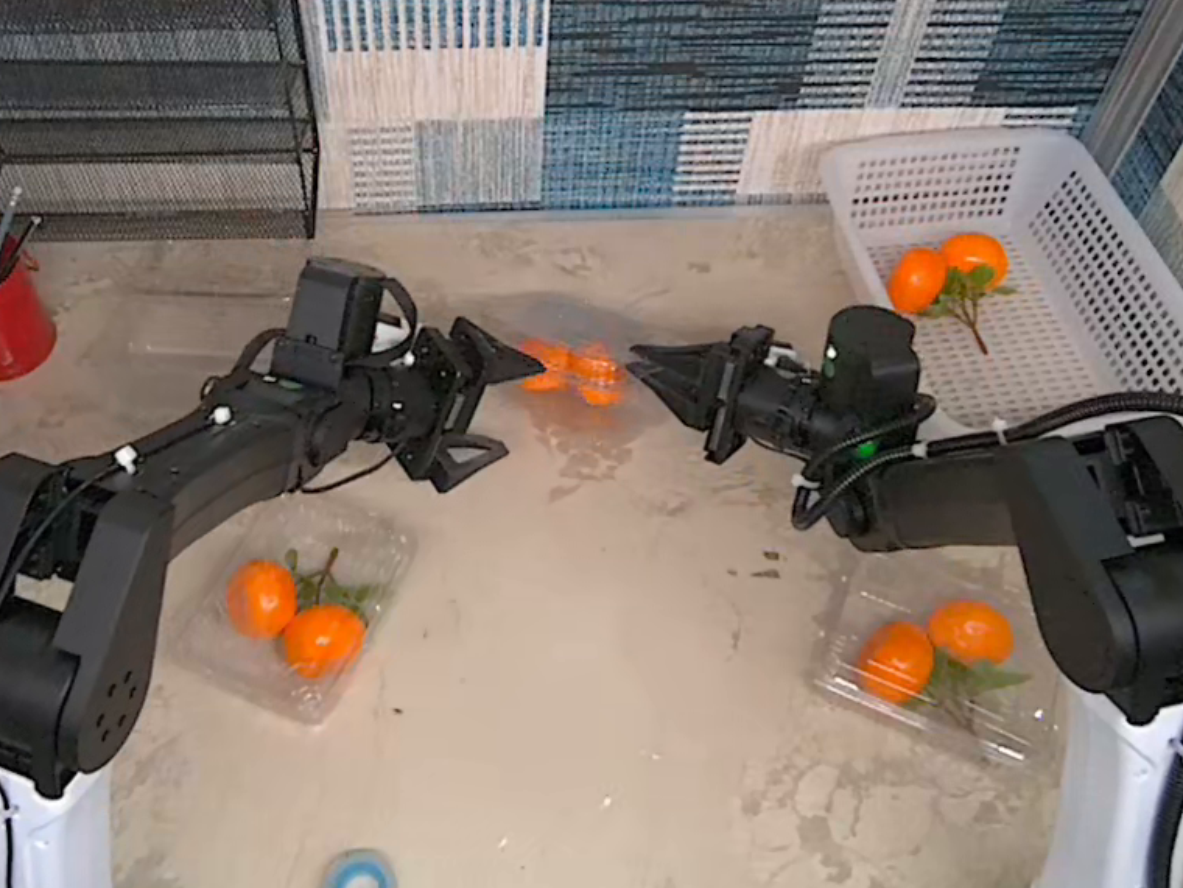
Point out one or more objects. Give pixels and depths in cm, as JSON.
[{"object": "orange left container", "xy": [262, 589], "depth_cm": 89.9}, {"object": "orange left container", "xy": [319, 641], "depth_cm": 88.0}, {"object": "orange right container", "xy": [895, 661], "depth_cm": 86.2}]
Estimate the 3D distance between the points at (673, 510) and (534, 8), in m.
0.471
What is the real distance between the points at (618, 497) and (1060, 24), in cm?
60.8
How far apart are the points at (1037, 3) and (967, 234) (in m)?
0.222
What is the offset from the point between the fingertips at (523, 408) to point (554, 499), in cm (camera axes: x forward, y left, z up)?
8.0, -3.1, -8.3
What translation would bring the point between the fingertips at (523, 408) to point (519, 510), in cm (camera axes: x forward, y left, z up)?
7.9, 0.0, -9.2
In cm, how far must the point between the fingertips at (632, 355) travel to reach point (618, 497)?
14.0
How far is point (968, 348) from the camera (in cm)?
111.4
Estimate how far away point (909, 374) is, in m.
0.797
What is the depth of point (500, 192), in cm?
125.0
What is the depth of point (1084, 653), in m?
0.564
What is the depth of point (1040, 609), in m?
0.596
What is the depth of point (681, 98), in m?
1.170
